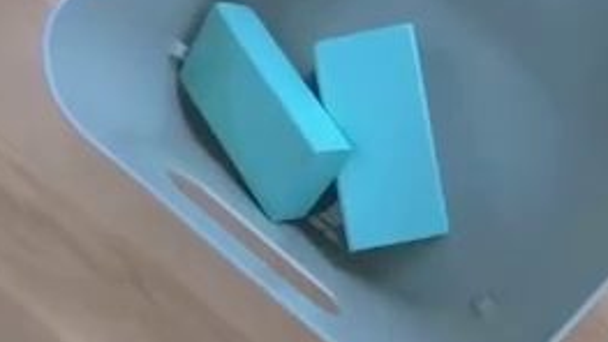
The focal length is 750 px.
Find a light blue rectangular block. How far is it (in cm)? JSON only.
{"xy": [368, 65], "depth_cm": 21.2}
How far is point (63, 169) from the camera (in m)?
0.263
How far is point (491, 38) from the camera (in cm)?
23.7
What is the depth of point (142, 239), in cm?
26.1
